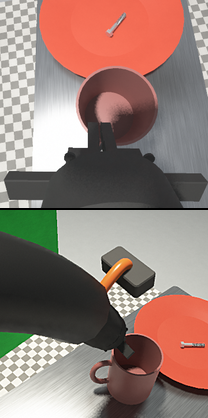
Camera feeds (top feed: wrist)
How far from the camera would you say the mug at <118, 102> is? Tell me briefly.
I'd estimate 268 millimeters.
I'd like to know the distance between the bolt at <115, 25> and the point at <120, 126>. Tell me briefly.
Around 188 millimeters, point to point.
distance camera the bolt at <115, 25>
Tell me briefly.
Roughly 288 millimeters.
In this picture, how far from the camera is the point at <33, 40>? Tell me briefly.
It's 291 millimeters away.
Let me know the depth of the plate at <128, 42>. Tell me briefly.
That's 294 millimeters.
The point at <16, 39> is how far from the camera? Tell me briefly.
Estimated at 290 millimeters.
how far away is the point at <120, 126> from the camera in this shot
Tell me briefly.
The point at <120, 126> sits about 260 millimeters away.
